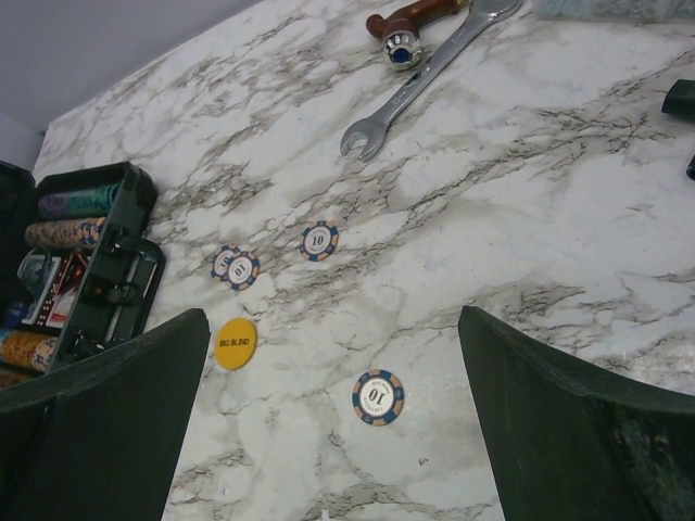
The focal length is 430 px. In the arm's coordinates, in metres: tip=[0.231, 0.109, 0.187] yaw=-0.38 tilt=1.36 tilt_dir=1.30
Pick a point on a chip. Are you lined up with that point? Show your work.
Chip: pixel (377, 393)
Going straight down, the gripper lands at: (462, 391)
Error right in the picture ≈ -0.063 m
Error up in the picture ≈ 0.004 m
Picture right, in the arm's axes = (cos(yaw), sin(yaw)) = (cos(-0.38), sin(-0.38)) = (0.929, -0.371)
Picture up, in the arm's axes = (-sin(yaw), cos(yaw)) = (0.371, 0.929)
Move = error right · picture right + error up · picture up = -0.063 · (0.929, -0.371) + 0.004 · (0.371, 0.929) = (-0.057, 0.027) m
Goal = tip + move = (0.231, 0.109) + (-0.057, 0.027) = (0.174, 0.136) m
Length of the move = √((-0.057)² + 0.027²) = 0.063 m
Lined up (within 0.02 m)? 0.063 ≥ 0.02, so no
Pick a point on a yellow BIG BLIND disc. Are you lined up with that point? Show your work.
Yellow BIG BLIND disc: pixel (235, 347)
Going straight down, the gripper lands at: (462, 391)
Error right in the picture ≈ -0.201 m
Error up in the picture ≈ 0.055 m
Picture right, in the arm's axes = (cos(yaw), sin(yaw)) = (cos(-0.38), sin(-0.38)) = (0.929, -0.371)
Picture up, in the arm's axes = (-sin(yaw), cos(yaw)) = (0.371, 0.929)
Move = error right · picture right + error up · picture up = -0.201 · (0.929, -0.371) + 0.055 · (0.371, 0.929) = (-0.166, 0.126) m
Goal = tip + move = (0.231, 0.109) + (-0.166, 0.126) = (0.065, 0.235) m
Length of the move = √((-0.166)² + 0.126²) = 0.208 m
Lined up (within 0.02 m)? 0.208 ≥ 0.02, so no
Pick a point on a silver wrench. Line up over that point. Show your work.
Silver wrench: pixel (358, 132)
Going straight down, the gripper lands at: (462, 391)
Error right in the picture ≈ -0.065 m
Error up in the picture ≈ 0.246 m
Picture right, in the arm's axes = (cos(yaw), sin(yaw)) = (cos(-0.38), sin(-0.38)) = (0.929, -0.371)
Picture up, in the arm's axes = (-sin(yaw), cos(yaw)) = (0.371, 0.929)
Move = error right · picture right + error up · picture up = -0.065 · (0.929, -0.371) + 0.246 · (0.371, 0.929) = (0.031, 0.253) m
Goal = tip + move = (0.231, 0.109) + (0.031, 0.253) = (0.262, 0.362) m
Length of the move = √(0.031² + 0.253²) = 0.255 m
Already lined up (within 0.02 m)? 0.255 ≥ 0.02, so no
